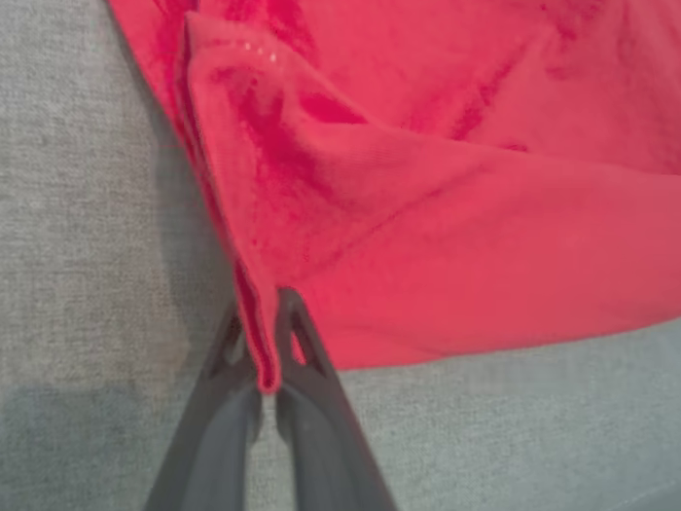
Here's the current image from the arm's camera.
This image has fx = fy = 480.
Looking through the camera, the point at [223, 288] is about 12.4 cm away.
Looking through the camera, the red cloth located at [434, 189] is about 14.8 cm away.
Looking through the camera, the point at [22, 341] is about 10.0 cm away.
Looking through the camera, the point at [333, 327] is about 13.3 cm away.
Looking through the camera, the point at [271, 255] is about 12.4 cm away.
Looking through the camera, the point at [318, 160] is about 12.4 cm away.
